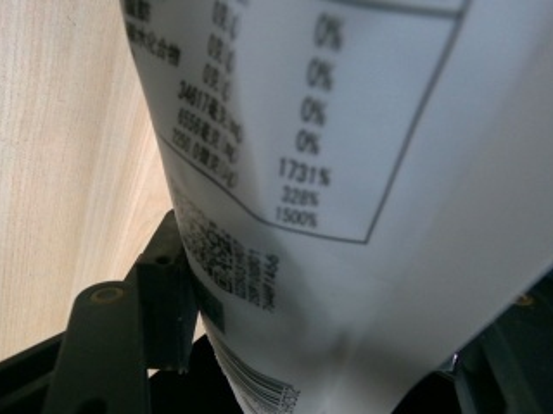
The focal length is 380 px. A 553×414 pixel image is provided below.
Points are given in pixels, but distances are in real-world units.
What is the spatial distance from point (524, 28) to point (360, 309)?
44 millimetres

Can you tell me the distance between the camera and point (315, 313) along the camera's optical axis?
0.07 m

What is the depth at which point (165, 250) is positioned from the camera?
3.30 inches

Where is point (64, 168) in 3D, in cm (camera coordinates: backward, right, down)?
(-18.3, -10.7, -2.0)

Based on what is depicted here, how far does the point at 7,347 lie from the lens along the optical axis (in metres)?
0.20

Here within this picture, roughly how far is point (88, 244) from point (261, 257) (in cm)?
19.7

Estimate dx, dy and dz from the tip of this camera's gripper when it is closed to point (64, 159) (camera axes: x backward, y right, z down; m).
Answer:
(-0.068, -0.107, -0.030)

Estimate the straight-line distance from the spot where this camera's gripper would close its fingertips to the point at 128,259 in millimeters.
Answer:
190

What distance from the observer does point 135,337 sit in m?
0.06

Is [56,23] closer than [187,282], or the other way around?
[187,282]

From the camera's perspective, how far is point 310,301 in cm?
6.4

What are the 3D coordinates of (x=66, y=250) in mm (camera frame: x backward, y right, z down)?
(-209, -122, 26)

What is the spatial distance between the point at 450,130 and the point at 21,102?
0.552 feet

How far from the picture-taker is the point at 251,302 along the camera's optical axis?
0.07m

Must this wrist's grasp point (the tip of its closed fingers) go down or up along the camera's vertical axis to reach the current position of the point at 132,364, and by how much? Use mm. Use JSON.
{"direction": "down", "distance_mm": 17}

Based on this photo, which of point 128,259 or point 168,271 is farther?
point 128,259

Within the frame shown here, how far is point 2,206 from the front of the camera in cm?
16.3

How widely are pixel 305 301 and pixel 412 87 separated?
39mm

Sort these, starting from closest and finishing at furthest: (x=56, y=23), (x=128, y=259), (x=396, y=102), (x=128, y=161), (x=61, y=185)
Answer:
1. (x=396, y=102)
2. (x=56, y=23)
3. (x=61, y=185)
4. (x=128, y=161)
5. (x=128, y=259)

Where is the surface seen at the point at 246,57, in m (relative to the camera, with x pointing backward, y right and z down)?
(-0.043, -0.004, -0.017)

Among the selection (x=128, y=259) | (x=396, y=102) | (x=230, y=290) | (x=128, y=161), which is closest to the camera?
(x=396, y=102)

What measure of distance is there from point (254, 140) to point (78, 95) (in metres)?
0.16

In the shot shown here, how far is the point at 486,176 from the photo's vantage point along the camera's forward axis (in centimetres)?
4.5

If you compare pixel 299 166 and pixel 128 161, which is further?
pixel 128 161

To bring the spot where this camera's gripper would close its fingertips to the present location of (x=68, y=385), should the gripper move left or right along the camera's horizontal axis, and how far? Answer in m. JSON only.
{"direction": "left", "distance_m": 0.030}

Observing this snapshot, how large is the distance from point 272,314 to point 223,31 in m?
0.05

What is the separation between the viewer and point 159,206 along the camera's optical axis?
0.882 feet
